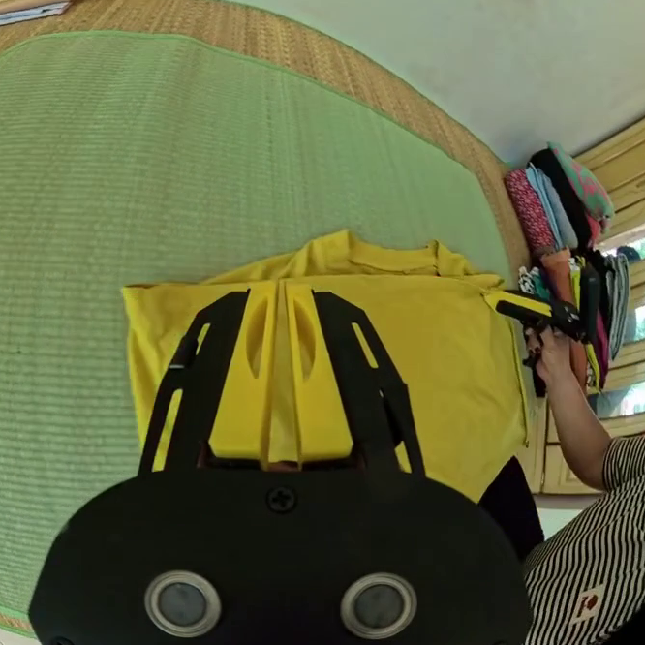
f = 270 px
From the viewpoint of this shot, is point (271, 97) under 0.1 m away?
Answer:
no
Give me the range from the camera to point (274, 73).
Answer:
0.314 m
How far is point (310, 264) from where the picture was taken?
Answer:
0.274 m
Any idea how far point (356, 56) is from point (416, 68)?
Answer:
0.230 m
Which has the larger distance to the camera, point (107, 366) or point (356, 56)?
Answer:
point (356, 56)
